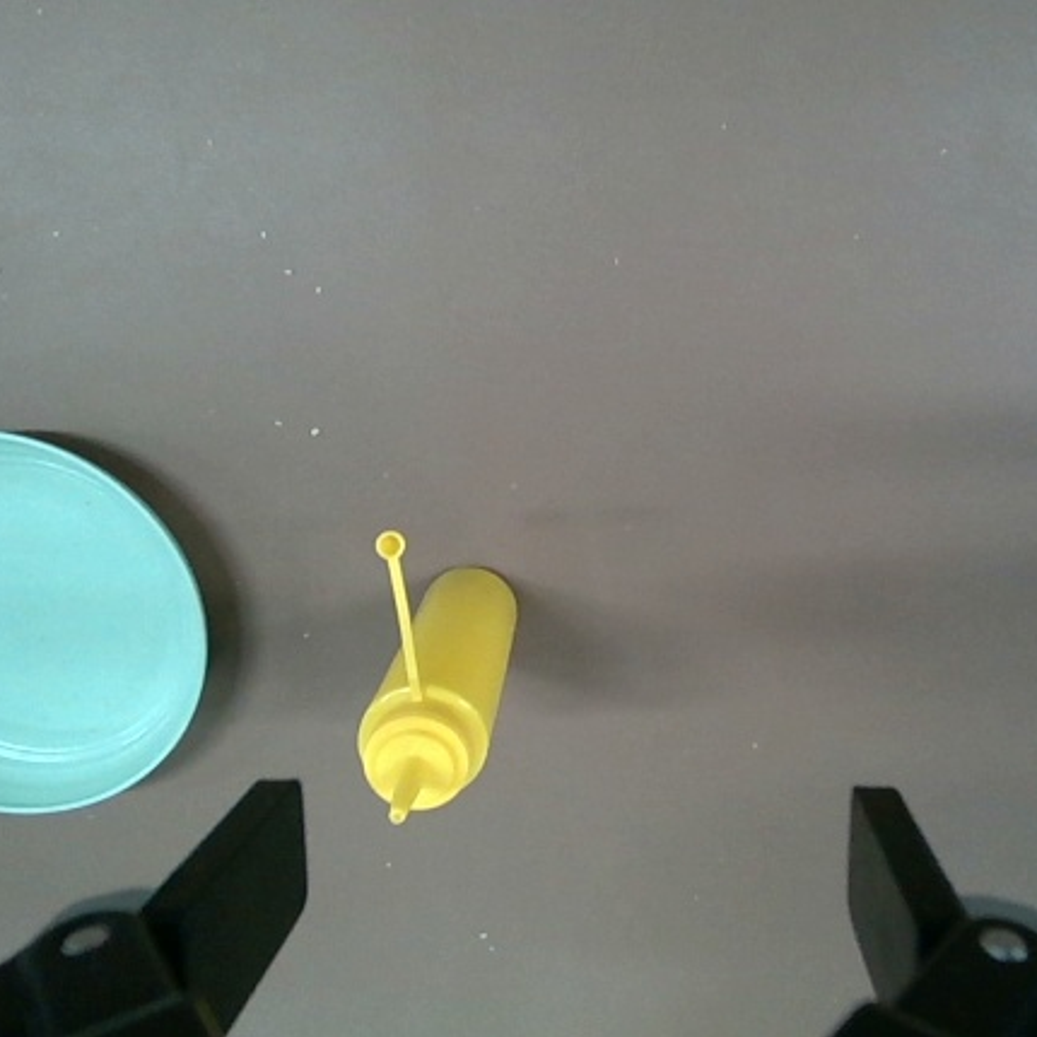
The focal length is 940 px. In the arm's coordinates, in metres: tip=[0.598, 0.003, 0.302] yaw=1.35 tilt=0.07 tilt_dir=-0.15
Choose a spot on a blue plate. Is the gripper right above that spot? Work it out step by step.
Blue plate: at (39, 630)
Where the gripper would land: (615, 470)
Error right in the picture ≈ -0.295 m
Error up in the picture ≈ -0.079 m
Picture right, in the arm's axes = (cos(yaw), sin(yaw)) = (cos(1.35), sin(1.35)) = (0.219, 0.976)
Picture up, in the arm's axes = (-sin(yaw), cos(yaw)) = (-0.976, 0.219)
Move = error right × picture right + error up × picture up = -0.295 × (0.219, 0.976) + (-0.079) × (-0.976, 0.219) = (0.012, -0.305) m
New position = tip + move = (0.598, 0.003) + (0.012, -0.305) = (0.610, -0.302) m
Length of the move = √(0.012² + (-0.305)²) = 0.305 m
Lined up (within 0.02 m)? 0.305 ≥ 0.02, so no
